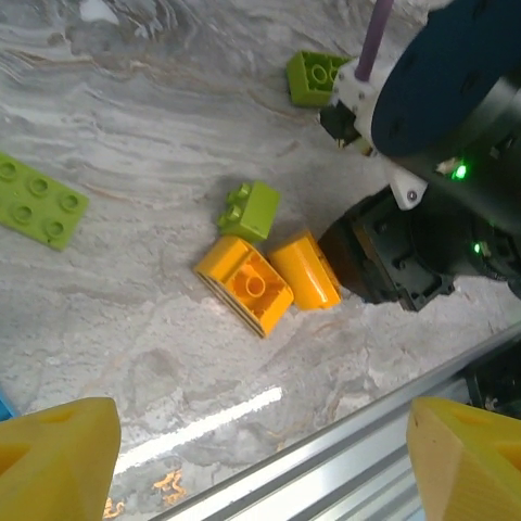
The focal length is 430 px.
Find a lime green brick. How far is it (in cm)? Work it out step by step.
Location: (310, 70)
Endpoints: (311, 105), (320, 54)
Span in the image = √((320 - 311)² + (105 - 54)²) = 52 px
Physical span ≈ 3.7 cm
Distance from the camera = focal length × physical span / span in the image = 430 × 3.7 / 52 = 30.6 cm
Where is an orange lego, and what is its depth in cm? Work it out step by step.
Location: (236, 271)
Endpoints: (211, 249), (281, 315)
Span in the image = √((281 - 211)² + (315 - 249)²) = 96 px
Physical span ≈ 6.0 cm
Distance from the camera = focal length × physical span / span in the image = 430 × 6.0 / 96 = 26.9 cm
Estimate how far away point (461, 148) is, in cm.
11.5
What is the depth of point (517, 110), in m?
0.108
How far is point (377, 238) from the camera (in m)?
0.219
